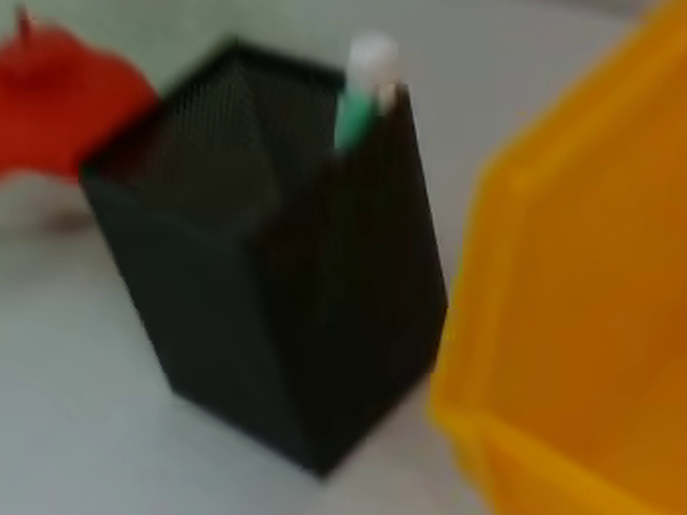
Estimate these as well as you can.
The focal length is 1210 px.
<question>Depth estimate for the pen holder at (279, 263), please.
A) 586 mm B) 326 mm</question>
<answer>B</answer>
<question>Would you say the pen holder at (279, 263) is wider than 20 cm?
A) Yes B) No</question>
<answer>B</answer>
